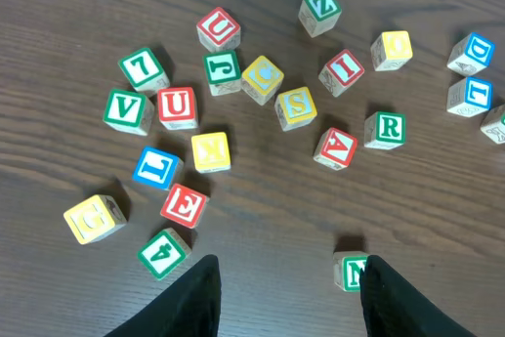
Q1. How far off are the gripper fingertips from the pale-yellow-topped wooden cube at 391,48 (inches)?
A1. 11

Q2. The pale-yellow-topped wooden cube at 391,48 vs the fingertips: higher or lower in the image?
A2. higher

